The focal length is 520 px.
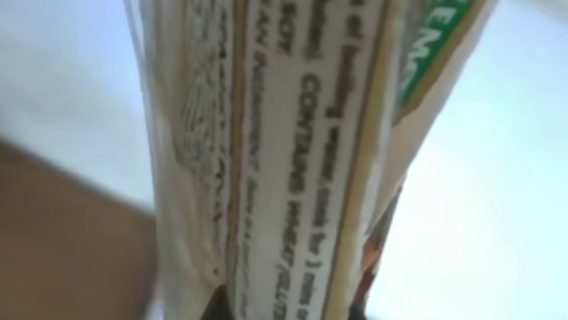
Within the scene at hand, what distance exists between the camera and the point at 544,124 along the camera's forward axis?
1.044ft

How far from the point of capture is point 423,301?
48.2cm

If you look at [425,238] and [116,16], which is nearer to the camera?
[116,16]

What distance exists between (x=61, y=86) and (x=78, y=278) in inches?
6.79

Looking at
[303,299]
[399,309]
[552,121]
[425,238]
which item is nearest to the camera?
[303,299]

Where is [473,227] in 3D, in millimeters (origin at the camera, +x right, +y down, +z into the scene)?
(143, 50, 398)

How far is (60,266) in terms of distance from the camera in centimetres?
47.4

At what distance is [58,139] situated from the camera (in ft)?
1.640

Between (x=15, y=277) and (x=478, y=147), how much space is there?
0.393 meters

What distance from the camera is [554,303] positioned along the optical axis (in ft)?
1.397

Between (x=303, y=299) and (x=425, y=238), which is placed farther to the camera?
(x=425, y=238)

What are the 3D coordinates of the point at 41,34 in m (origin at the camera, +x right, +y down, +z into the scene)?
(-0.196, -0.102, 0.412)

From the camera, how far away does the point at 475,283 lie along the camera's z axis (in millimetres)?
443

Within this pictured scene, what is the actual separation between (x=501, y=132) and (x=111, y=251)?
0.359m

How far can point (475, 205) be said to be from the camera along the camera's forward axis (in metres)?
0.382

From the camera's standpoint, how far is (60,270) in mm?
471

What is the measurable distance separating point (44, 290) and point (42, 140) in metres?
0.145

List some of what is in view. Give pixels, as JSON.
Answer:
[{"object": "long clear plastic pasta packet", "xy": [285, 76]}]
